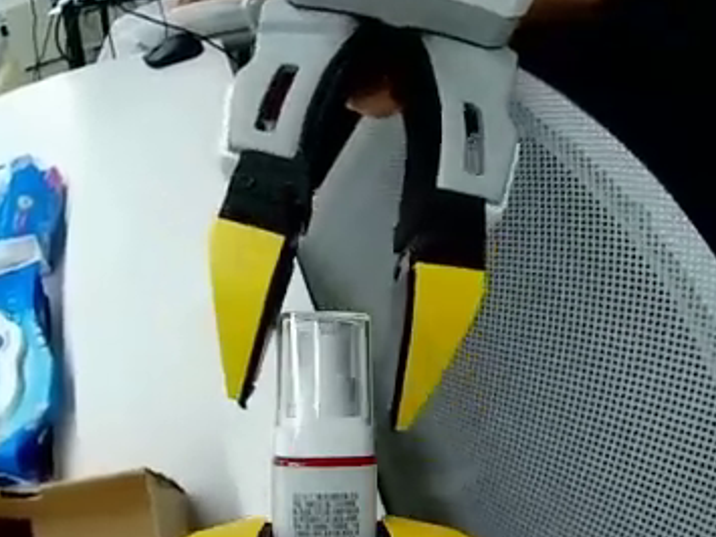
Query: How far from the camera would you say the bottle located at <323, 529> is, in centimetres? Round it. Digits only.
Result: 9
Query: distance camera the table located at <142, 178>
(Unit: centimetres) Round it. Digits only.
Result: 40
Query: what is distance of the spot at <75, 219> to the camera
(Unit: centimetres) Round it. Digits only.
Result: 36
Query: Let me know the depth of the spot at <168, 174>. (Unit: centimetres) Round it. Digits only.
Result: 41
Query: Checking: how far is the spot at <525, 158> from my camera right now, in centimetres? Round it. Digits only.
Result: 23
